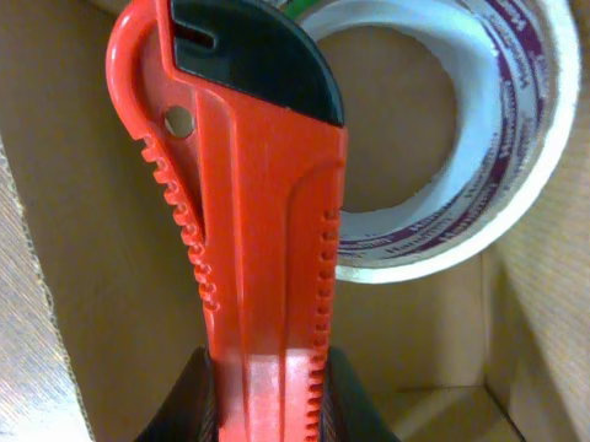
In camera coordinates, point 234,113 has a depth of 64 mm.
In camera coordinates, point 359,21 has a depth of 152 mm.
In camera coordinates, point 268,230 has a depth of 70 mm.
